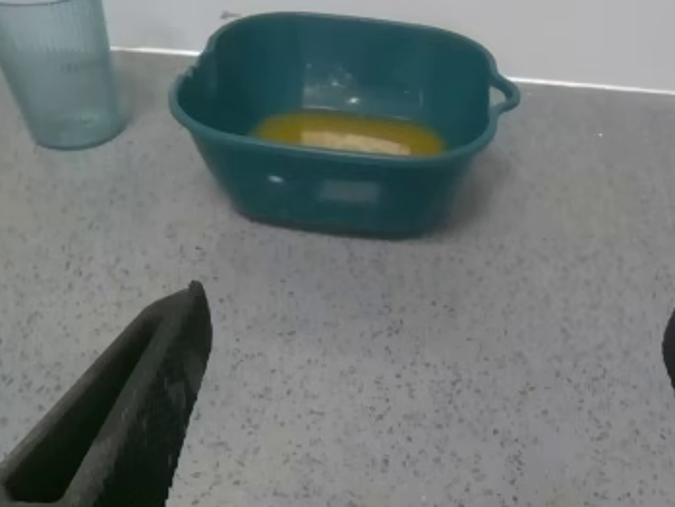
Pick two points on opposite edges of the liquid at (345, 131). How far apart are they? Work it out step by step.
True size: about 14.9 cm
Opposite edges: (260, 124), (441, 141)
Size in pixels = sqrt((441 - 260)^2 + (141 - 124)^2) = 182 px
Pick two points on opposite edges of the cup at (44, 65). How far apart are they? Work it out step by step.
True size: about 7.4 cm
Opposite edges: (4, 74), (108, 52)
Size in pixels = sqrt((108 - 4)^2 + (74 - 52)^2) = 106 px
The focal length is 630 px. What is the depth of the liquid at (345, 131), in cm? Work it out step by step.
Distance from the camera = focal length * true size / size in pixels = 630 * 14.9 / 182 = 51.6 cm
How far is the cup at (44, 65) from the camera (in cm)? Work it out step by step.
Distance from the camera = focal length * true size / size in pixels = 630 * 7.4 / 106 = 44.0 cm
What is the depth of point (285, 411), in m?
0.328
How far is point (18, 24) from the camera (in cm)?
41.4
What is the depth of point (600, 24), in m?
0.594
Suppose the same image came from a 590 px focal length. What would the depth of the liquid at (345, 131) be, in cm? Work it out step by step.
Distance from the camera = focal length * true size / size in pixels = 590 * 14.9 / 182 = 48.3 cm
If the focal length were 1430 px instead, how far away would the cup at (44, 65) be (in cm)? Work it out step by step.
Distance from the camera = focal length * true size / size in pixels = 1430 * 7.4 / 106 = 99.8 cm
